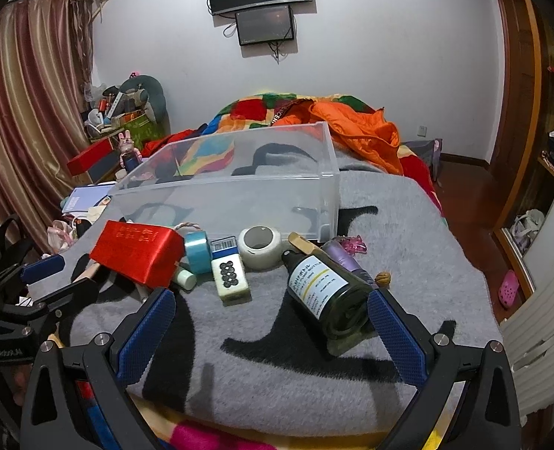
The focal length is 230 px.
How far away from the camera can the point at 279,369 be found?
0.129 meters

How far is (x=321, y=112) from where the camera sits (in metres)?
0.522

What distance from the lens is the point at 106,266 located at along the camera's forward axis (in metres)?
0.186

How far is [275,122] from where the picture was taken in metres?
0.619

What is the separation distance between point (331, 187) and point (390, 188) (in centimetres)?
15.4

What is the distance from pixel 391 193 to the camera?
0.907 ft

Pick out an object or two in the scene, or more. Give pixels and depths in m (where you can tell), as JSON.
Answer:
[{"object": "white tape roll", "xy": [261, 246], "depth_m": 0.207}, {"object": "purple bottle", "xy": [343, 258]}, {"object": "dark green bottle", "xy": [326, 291], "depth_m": 0.127}, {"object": "blue tape roll", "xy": [198, 252], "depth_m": 0.187}, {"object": "clear plastic bin", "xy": [237, 187]}, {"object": "red foil pouch", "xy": [138, 250], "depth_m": 0.180}]

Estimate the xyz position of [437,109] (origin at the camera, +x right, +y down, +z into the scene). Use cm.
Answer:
(136.6, -96.8, 141.6)

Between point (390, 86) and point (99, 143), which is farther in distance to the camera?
point (390, 86)

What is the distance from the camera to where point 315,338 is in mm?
148

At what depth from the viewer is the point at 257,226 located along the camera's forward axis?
21.0cm

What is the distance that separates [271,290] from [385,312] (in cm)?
11.2

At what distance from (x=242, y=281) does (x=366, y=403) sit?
0.422 feet

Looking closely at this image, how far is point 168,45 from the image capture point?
1304 millimetres

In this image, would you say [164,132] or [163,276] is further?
[164,132]

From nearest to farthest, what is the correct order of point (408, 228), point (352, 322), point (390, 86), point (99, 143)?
point (352, 322), point (408, 228), point (99, 143), point (390, 86)

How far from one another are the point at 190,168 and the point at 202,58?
5.467 feet

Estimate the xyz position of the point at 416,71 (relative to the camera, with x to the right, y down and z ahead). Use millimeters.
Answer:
(1106, -1191, 1252)
